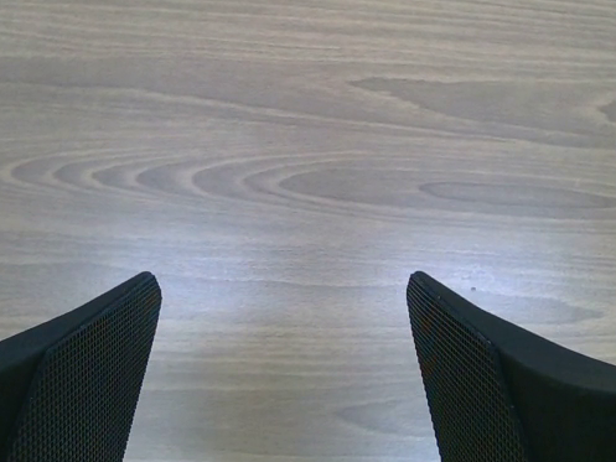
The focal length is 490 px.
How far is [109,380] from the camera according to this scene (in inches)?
4.46

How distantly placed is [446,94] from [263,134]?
136mm

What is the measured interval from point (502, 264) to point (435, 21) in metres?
0.184

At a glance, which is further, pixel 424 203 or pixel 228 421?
pixel 424 203

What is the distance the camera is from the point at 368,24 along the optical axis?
0.350m

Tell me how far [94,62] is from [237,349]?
0.696 ft

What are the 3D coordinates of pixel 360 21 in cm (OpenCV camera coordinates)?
(3.8, -15.2, 34.9)

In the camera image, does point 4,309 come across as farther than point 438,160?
No

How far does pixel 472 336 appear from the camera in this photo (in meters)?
0.097

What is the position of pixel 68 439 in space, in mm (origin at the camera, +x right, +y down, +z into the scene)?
(-47, 41, 94)

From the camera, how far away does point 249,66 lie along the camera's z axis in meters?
0.333

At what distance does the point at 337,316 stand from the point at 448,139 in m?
0.147

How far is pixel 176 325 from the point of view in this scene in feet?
0.979

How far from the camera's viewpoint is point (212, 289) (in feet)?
0.999

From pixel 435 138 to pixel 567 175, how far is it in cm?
10.0

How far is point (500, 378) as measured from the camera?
0.084 metres

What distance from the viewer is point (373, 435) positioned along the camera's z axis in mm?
302

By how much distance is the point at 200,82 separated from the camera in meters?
0.327

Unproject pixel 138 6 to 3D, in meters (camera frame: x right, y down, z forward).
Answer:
(-0.118, -0.155, 0.330)

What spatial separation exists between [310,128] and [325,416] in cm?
18.8
